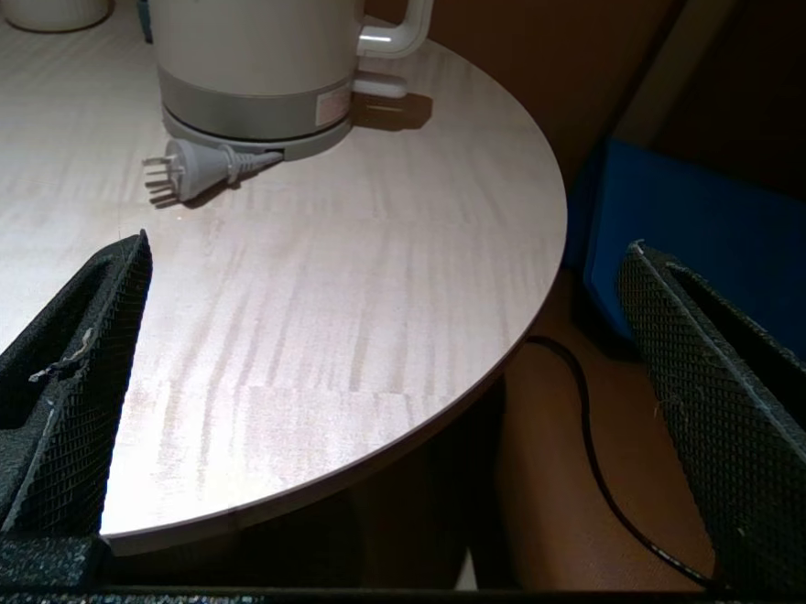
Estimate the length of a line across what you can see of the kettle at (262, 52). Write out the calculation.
Physical size ≈ 16.8 cm
Opposite edges: (157, 52), (412, 52)
Size in pixels = 412 - 157 = 255 px
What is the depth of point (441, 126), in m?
0.45
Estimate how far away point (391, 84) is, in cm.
41.4
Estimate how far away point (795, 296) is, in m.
0.69
